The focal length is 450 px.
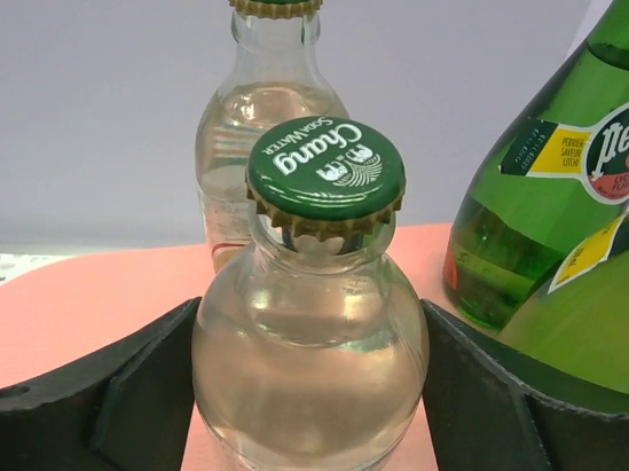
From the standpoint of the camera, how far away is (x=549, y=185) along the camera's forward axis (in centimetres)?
18.0

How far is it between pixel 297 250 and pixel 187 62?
20.36 inches

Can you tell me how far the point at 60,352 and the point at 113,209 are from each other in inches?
20.30

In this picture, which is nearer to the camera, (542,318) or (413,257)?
(542,318)

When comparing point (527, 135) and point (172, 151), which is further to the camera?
point (172, 151)

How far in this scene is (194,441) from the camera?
0.201 metres

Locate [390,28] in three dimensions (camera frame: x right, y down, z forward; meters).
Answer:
(0.084, -0.229, 0.507)

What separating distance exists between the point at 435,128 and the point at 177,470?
1.842 ft

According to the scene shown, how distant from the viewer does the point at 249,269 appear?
0.101 metres

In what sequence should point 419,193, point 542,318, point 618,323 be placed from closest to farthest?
point 618,323 < point 542,318 < point 419,193

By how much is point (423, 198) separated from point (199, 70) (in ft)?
1.192

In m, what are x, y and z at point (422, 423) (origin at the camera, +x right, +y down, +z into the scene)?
(0.050, 0.088, 0.207)

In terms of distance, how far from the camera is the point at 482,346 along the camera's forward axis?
9.9 cm

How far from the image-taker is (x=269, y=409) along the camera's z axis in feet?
0.339

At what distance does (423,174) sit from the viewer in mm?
655

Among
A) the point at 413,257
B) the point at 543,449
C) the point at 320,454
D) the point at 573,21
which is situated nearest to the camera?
the point at 543,449

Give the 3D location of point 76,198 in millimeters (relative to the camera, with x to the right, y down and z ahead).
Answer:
(-364, -56, 684)

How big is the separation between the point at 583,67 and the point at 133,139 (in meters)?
0.564

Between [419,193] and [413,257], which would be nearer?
[413,257]

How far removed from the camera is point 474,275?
0.751 feet

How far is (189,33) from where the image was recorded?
51.1cm

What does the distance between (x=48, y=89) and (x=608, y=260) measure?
623mm

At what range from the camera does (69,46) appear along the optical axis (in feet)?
1.707
